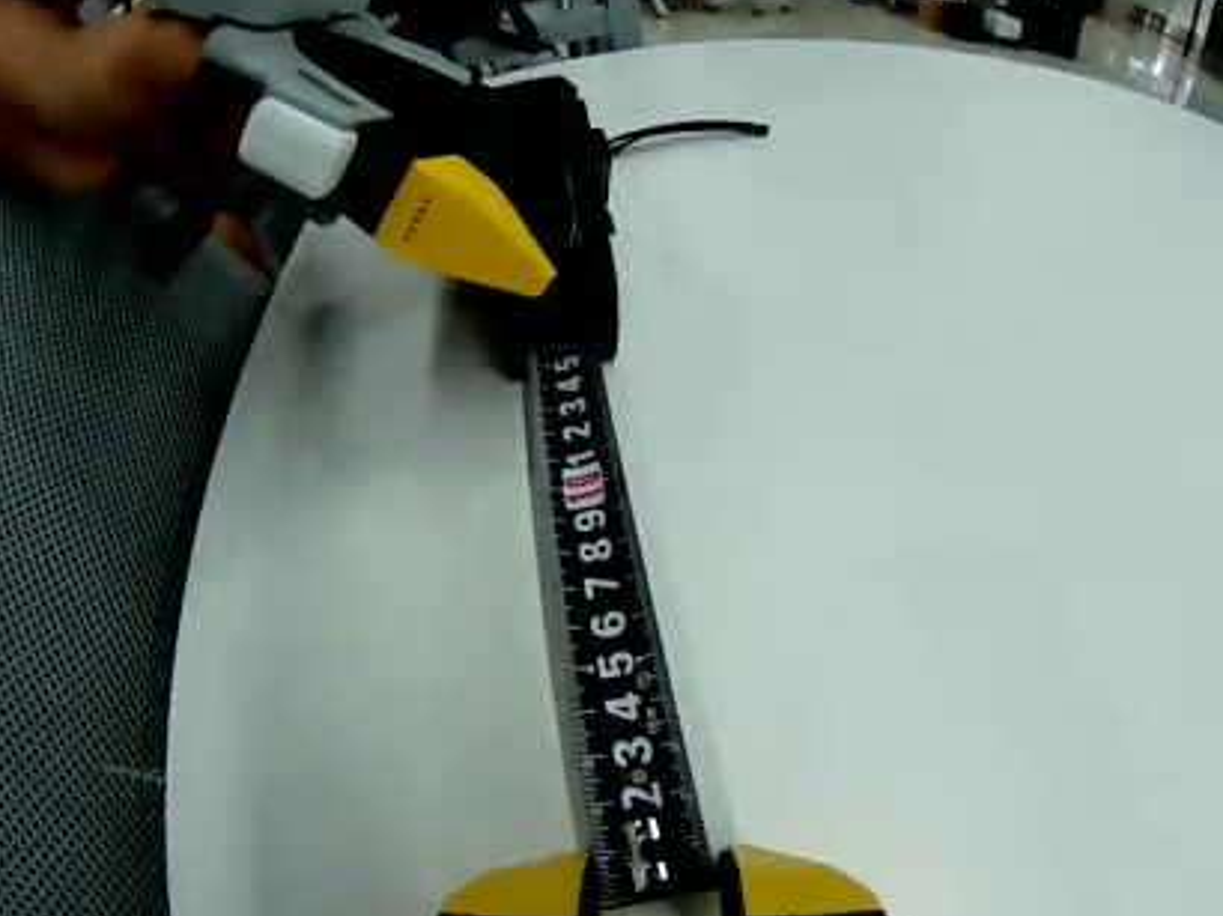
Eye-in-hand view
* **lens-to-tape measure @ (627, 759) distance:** 12.2 cm.
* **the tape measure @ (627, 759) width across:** 2.4 cm.
